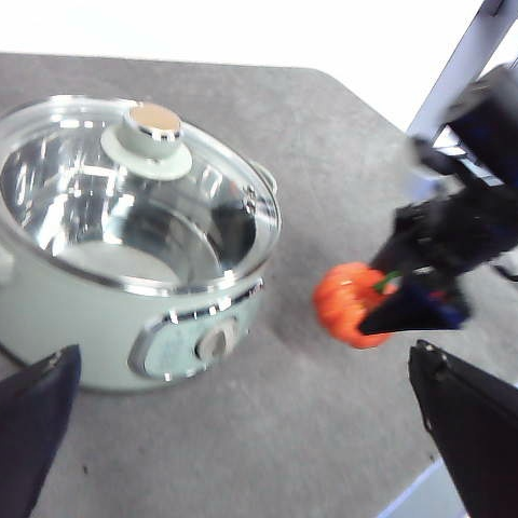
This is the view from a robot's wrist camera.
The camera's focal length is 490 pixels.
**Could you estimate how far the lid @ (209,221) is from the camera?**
Roughly 19.2 inches from the viewpoint.

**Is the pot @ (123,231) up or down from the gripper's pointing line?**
Go down.

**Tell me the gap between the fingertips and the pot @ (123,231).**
My estimate: 15.9 inches.

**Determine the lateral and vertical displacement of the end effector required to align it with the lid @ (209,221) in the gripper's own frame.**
It's 1.5 inches left and 2.5 inches down.

